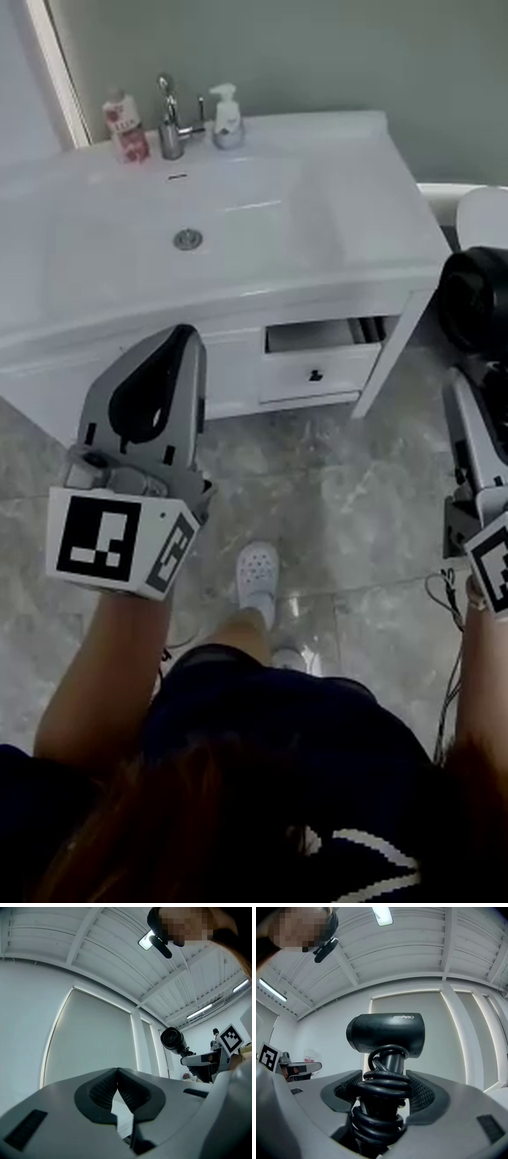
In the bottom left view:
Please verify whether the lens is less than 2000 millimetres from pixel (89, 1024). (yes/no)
yes
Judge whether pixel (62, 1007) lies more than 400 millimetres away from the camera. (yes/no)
yes
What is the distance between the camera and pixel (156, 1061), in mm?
around 2245 millimetres
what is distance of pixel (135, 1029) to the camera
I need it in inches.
around 76.4 inches
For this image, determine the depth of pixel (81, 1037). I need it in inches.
around 38.7 inches
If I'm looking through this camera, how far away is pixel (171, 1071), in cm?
around 260.0 centimetres
